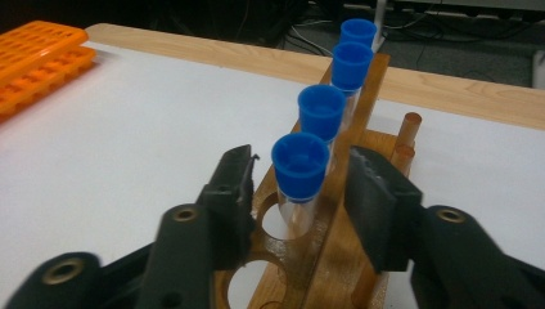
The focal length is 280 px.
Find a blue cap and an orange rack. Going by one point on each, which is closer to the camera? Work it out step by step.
Blue cap: at (323, 99), depth ≈ 8.4 cm
Orange rack: at (44, 58), depth ≈ 34.5 cm
Depths: 8.4 < 34.5
Closer: blue cap
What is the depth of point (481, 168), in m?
0.218
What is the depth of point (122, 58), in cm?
41.4
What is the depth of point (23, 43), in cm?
36.9
